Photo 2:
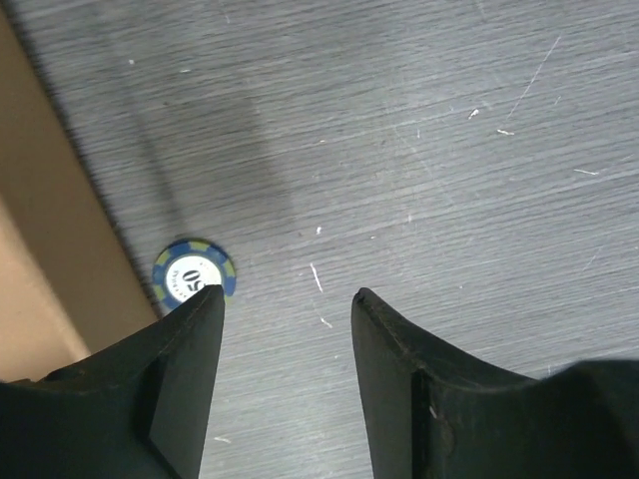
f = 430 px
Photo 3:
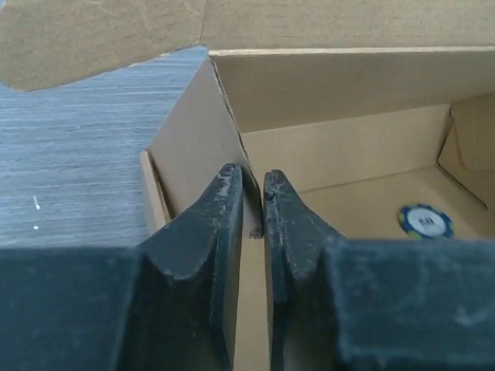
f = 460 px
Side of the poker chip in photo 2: left.
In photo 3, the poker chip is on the right.
